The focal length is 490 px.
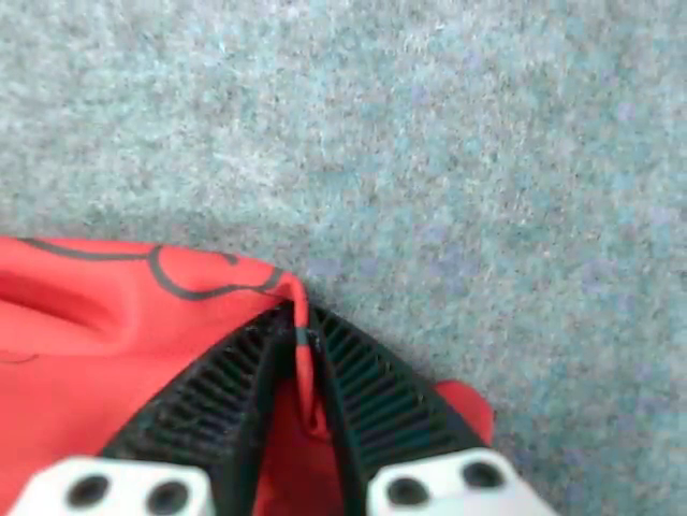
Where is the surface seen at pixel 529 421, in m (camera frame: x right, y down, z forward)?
(0.054, 0.048, 0.137)

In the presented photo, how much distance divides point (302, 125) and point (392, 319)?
5.7 cm

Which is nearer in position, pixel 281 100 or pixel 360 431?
pixel 360 431

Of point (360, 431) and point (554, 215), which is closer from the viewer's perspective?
point (360, 431)

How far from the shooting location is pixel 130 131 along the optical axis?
0.13 meters

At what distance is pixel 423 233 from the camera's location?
13.1cm

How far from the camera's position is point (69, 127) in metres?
0.13

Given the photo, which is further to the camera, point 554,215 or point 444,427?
point 554,215

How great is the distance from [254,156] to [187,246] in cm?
3.0

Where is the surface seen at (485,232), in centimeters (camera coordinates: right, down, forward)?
(4.0, -0.5, 13.2)

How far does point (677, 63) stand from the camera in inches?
5.35

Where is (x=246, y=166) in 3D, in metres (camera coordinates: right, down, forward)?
(-0.024, -0.022, 0.129)

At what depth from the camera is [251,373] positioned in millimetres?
105

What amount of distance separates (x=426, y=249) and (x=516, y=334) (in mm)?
35

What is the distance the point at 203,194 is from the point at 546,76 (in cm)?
9.9

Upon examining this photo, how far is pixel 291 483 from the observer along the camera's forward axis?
12.1 cm

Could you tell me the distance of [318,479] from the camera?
12.2cm

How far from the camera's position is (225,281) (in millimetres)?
123

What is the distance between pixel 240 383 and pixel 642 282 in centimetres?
11.1

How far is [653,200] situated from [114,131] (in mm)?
147

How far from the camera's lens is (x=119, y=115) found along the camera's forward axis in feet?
0.42
